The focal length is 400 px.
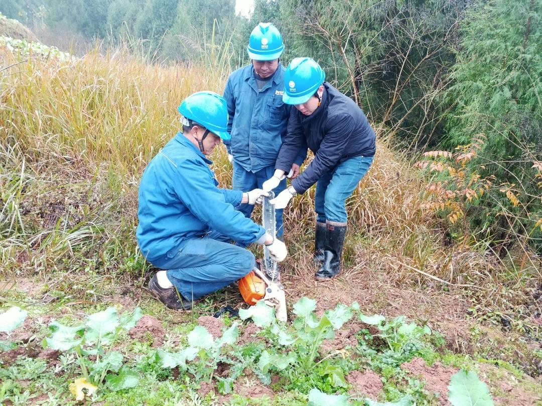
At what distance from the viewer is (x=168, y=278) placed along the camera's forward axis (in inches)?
119

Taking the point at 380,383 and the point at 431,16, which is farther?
the point at 431,16

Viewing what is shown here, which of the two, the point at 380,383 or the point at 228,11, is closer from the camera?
the point at 380,383

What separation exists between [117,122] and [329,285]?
274 centimetres

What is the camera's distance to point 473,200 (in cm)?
453

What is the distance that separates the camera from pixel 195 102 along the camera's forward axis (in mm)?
2719

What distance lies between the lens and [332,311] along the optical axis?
2471mm

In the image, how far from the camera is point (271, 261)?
3486 millimetres

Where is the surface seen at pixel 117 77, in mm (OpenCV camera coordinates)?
(-1791, -1469, 4727)

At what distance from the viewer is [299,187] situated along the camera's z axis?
130 inches

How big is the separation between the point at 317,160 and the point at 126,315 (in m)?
1.84

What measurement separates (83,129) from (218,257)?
2.28 metres

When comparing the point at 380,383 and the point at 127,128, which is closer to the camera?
the point at 380,383

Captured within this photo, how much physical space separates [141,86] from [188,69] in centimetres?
101

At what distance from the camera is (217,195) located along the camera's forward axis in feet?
9.13

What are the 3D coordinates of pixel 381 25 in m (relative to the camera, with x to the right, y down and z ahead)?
(1.98, -3.18, 7.22)

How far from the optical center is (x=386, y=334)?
2.79 metres

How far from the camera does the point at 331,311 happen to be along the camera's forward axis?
246 centimetres

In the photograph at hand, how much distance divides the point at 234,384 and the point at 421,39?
6.85 meters

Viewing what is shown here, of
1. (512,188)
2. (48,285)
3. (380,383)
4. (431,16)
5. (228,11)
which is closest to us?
(380,383)

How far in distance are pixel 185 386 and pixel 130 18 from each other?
16.0 metres

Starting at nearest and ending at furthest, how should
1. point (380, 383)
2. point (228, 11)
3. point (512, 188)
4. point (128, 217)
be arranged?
point (380, 383), point (128, 217), point (512, 188), point (228, 11)

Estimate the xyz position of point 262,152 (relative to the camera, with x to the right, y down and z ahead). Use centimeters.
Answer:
(-7, -44, 352)
